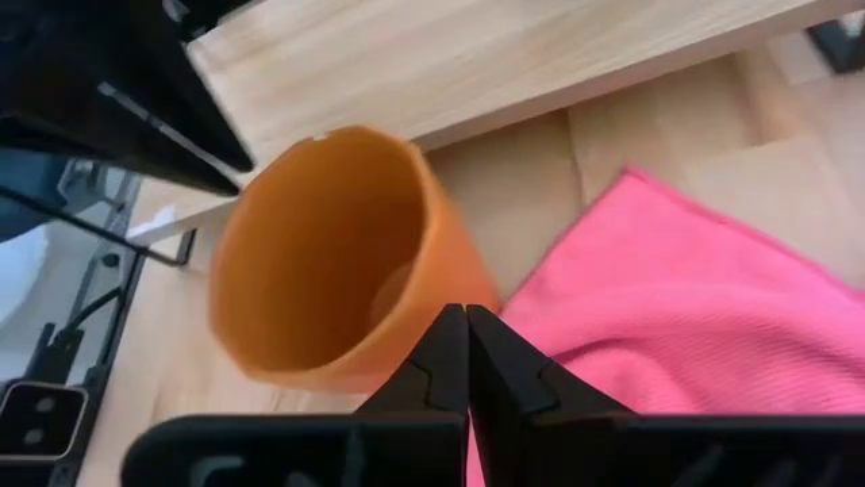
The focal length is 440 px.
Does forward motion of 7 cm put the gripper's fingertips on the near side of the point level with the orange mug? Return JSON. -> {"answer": true}
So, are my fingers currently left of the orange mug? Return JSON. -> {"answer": false}
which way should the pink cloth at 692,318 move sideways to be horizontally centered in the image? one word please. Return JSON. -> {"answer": "left"}
